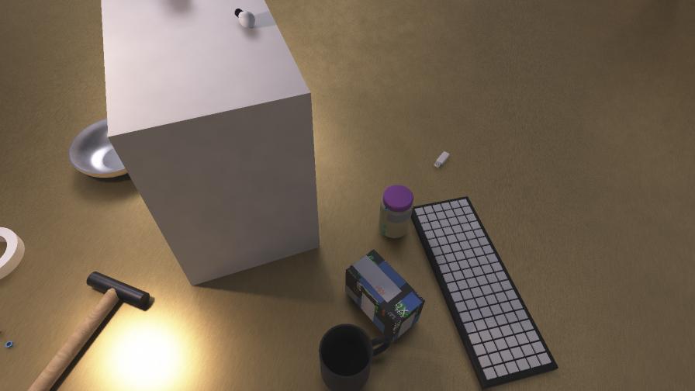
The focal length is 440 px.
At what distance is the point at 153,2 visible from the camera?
686 mm

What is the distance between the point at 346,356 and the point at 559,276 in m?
0.423

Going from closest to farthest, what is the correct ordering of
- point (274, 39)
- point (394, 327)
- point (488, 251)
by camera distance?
point (274, 39) → point (394, 327) → point (488, 251)

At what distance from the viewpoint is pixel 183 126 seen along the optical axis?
526 mm

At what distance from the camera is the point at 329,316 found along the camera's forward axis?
0.759m

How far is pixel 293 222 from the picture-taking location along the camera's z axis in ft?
2.472

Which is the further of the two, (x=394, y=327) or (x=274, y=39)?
(x=394, y=327)

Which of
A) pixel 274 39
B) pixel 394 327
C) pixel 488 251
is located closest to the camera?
pixel 274 39

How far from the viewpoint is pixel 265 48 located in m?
0.615

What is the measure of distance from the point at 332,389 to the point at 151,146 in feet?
1.453

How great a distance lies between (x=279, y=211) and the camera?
717 mm

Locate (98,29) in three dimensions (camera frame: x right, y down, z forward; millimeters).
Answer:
(-732, -488, 1294)

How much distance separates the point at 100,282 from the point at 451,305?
2.003 feet

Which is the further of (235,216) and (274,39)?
(235,216)

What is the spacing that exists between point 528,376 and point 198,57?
0.690 meters

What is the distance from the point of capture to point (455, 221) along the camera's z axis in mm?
868

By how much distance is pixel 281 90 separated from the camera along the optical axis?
0.558 meters

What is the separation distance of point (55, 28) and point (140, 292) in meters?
0.991

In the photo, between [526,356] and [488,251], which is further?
[488,251]

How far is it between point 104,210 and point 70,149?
0.166 metres

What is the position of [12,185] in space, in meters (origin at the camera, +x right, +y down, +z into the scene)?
(-0.706, -0.020, 0.924)

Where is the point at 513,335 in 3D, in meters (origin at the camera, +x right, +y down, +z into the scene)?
(0.275, 0.233, 0.729)

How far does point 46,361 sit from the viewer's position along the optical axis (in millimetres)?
703
